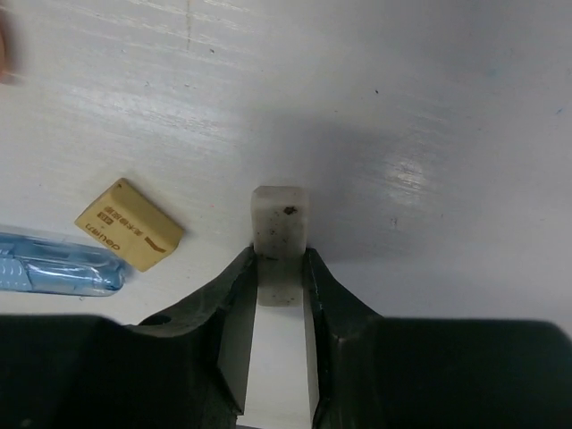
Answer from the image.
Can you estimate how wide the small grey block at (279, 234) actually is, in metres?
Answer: 0.019 m.
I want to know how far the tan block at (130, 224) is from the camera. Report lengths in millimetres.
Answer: 129 mm.
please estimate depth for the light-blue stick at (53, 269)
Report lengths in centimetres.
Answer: 14.5 cm.
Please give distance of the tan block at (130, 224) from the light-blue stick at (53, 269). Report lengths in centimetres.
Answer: 4.7 cm.
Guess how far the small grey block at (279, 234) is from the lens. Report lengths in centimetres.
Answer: 12.9 cm.
